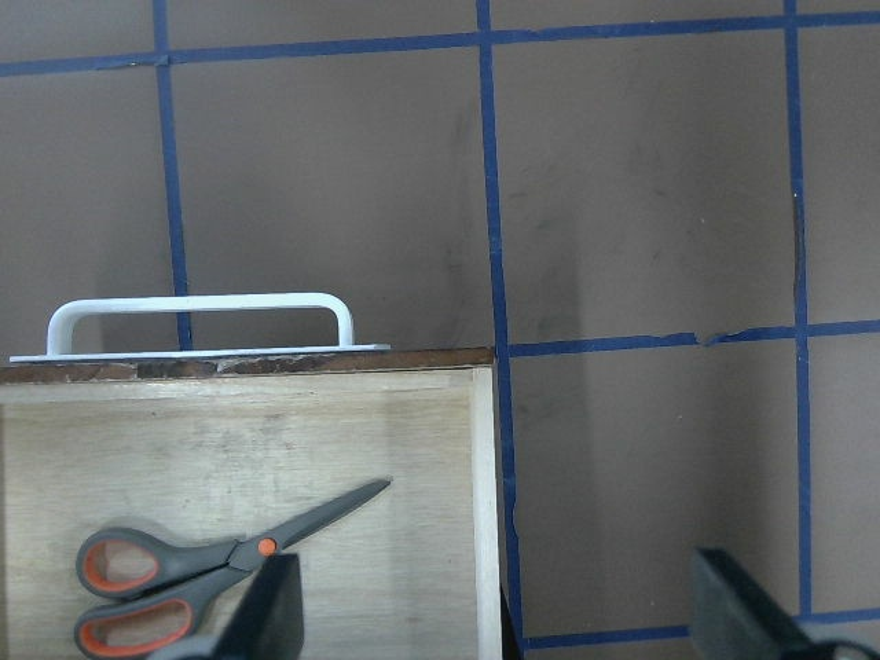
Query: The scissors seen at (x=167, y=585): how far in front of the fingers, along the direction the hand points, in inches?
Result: ~8.2 in
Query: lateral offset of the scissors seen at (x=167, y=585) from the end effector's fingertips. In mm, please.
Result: left 176 mm
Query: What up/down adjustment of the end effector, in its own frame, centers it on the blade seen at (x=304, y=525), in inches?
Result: down 3.1 in
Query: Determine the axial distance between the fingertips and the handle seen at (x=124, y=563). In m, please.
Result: ~0.214 m
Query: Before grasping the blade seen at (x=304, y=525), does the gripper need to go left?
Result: yep
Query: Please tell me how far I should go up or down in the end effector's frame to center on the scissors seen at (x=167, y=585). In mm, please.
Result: down 112 mm
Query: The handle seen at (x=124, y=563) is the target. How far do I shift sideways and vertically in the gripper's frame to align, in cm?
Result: left 20.4 cm; down 10.2 cm
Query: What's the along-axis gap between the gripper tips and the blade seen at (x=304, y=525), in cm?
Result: ~21.5 cm
